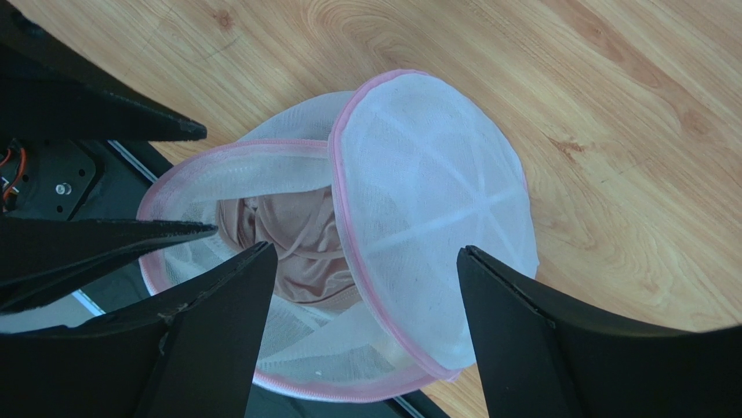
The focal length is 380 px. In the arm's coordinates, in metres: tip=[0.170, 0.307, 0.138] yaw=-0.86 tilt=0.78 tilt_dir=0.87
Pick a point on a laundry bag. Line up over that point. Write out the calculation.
Laundry bag: at (372, 180)
Spot straight below the gripper: (368, 245)
Gap right in the image ≈ 0.001 m
Gap up in the image ≈ 0.027 m
Image right, in the arm's axes = (cos(yaw), sin(yaw)) = (cos(-0.86), sin(-0.86)) = (0.652, -0.758)
Image up, in the arm's axes = (-sin(yaw), cos(yaw)) = (0.758, 0.652)
Move = gap right · image right + gap up · image up = 0.001 · (0.652, -0.758) + 0.027 · (0.758, 0.652) = (0.021, 0.017) m
Goal = tip + move = (0.170, 0.307) + (0.021, 0.017) = (0.191, 0.324) m
Length of the move = √(0.021² + 0.017²) = 0.027 m
Lined up before the move (within 0.02 m)? 0.027 ≥ 0.02, so no
